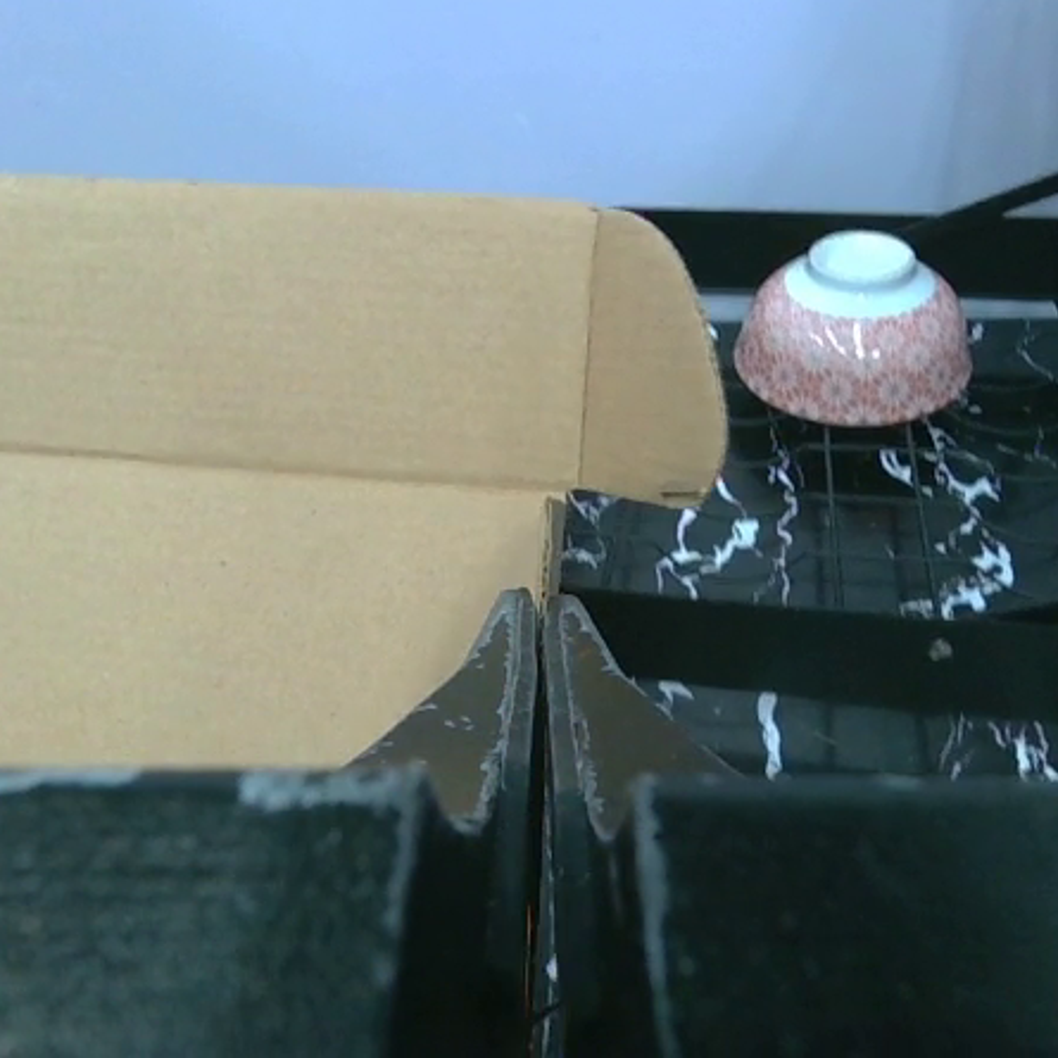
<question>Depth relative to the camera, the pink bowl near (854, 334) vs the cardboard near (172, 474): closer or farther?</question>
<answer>Farther</answer>
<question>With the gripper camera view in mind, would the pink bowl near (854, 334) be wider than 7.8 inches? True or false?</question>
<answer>False</answer>
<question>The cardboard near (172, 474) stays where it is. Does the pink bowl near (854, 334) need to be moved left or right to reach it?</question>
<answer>Left</answer>
